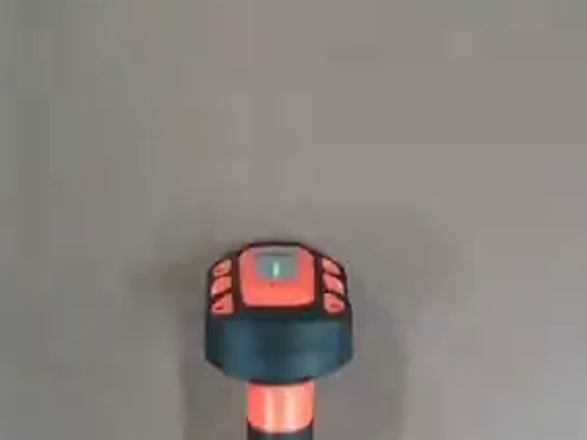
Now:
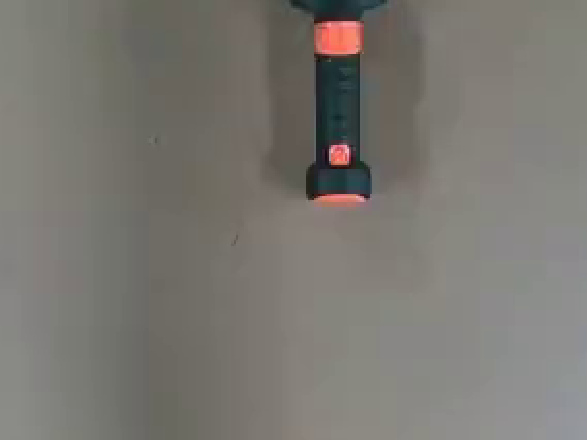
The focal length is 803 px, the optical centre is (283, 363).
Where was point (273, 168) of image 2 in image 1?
out of view
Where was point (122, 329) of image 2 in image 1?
out of view
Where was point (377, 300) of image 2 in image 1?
out of view
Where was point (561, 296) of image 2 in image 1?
out of view
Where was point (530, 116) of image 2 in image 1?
out of view
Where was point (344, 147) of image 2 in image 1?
out of view
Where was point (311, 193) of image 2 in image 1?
out of view
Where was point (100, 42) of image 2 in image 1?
out of view
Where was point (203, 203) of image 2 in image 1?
out of view
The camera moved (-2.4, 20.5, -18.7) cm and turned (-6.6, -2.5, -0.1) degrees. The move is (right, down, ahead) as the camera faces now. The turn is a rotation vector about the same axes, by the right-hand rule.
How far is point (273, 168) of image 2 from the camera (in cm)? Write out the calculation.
In image 1: out of view, so can't triangulate
Depth by eye ≈ 64.2 cm
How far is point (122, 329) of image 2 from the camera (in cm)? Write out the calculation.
In image 1: out of view, so can't triangulate
Depth by eye ≈ 66.4 cm
